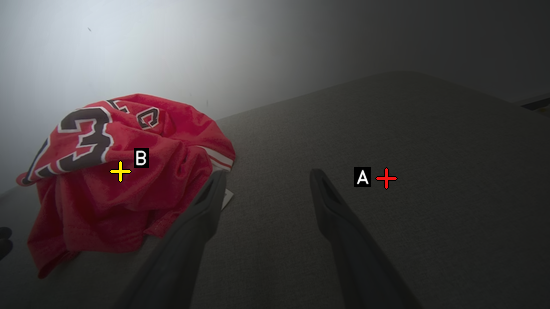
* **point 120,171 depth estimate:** 0.181m
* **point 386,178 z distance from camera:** 0.200m
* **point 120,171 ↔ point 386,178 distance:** 0.244m
